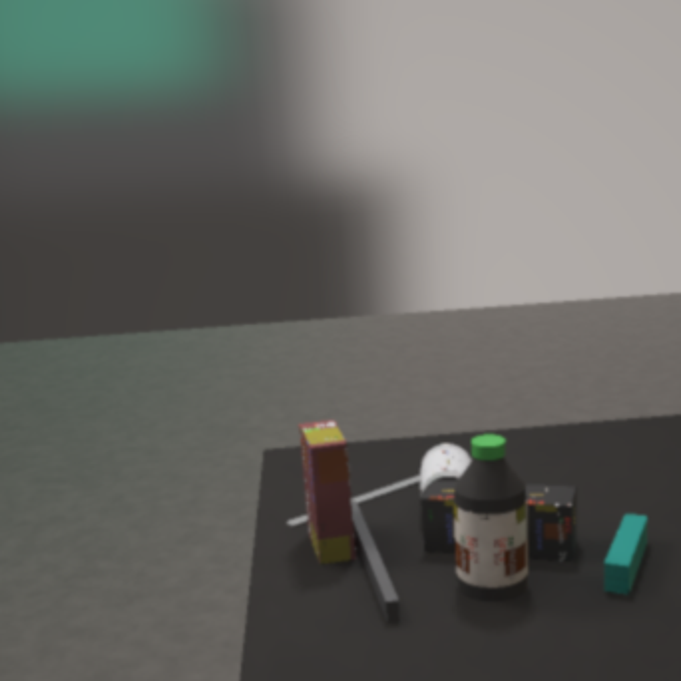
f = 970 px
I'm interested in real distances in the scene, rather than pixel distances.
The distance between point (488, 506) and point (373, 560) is 142 millimeters.
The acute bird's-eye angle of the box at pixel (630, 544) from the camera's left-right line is 65°.
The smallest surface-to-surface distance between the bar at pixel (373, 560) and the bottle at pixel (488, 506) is 65 millimeters.
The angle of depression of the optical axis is 13°.
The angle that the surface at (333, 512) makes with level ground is 90°.
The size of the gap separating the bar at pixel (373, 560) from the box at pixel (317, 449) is 7 millimeters.
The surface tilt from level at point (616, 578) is 90°.
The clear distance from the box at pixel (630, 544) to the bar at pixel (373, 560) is 193 millimeters.
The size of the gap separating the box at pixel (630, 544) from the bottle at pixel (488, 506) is 70 millimeters.
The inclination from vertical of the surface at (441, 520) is 0°.
